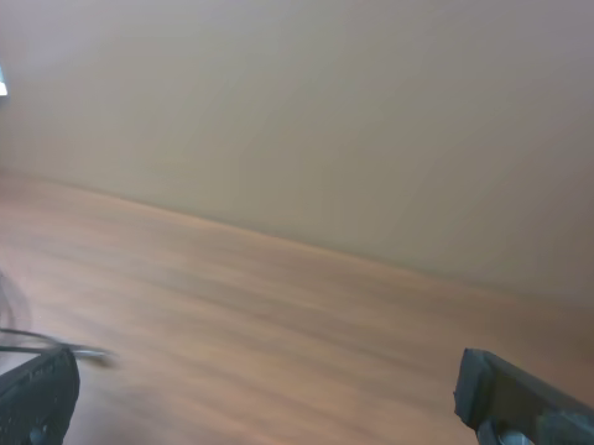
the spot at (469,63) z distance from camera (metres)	0.527
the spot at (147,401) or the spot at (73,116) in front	spot at (147,401)
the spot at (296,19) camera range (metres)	0.574
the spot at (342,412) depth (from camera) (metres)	0.345
